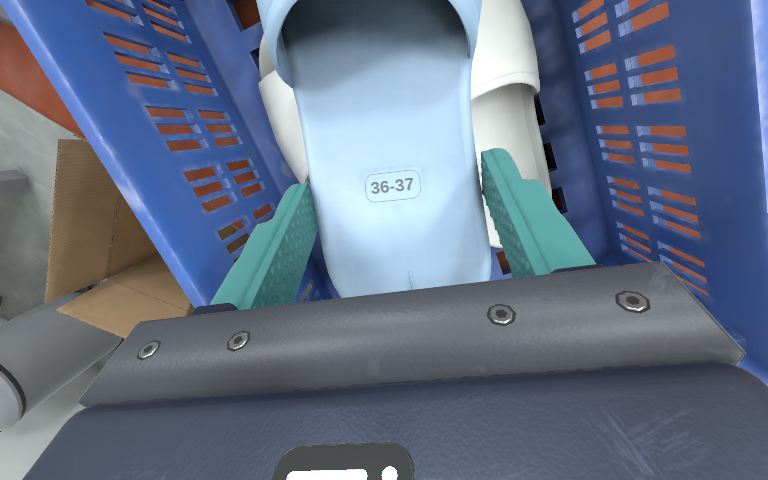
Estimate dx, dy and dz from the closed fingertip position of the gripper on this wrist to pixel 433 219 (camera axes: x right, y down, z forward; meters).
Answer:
(0.017, 0.015, -0.004)

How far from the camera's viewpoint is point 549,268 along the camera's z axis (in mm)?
80

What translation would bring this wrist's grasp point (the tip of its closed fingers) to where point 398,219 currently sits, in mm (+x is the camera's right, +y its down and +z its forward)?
(1, 15, -2)

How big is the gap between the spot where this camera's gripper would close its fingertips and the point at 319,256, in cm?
21.9

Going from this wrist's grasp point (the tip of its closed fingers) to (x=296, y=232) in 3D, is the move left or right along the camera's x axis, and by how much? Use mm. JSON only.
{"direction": "left", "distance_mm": 39}

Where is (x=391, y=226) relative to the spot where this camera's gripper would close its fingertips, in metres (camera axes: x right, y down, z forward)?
(-0.002, 0.018, -0.001)

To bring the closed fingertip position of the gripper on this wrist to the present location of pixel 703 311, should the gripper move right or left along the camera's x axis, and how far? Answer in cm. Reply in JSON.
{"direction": "right", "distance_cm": 4.4}

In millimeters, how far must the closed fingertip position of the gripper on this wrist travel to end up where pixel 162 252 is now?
136

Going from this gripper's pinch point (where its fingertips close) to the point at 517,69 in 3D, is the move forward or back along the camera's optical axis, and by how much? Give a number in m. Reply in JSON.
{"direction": "forward", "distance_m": 0.086}

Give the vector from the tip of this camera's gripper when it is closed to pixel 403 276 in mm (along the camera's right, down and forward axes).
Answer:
(4, 40, 2)

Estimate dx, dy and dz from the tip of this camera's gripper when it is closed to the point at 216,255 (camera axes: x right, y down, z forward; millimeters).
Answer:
(-113, 34, 66)

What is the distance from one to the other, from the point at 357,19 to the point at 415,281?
0.115 metres

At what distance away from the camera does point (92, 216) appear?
2.437 ft

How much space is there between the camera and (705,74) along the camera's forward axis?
15.9 cm

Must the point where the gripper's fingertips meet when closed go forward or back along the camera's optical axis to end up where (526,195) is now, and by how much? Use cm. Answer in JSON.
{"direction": "back", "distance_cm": 4.5}

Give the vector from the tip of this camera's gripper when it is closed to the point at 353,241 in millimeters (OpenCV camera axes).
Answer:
(-19, 24, 2)

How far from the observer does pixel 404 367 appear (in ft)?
0.179

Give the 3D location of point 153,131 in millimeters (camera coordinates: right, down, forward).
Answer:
(-138, -65, 202)

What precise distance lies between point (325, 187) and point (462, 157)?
2.39 inches
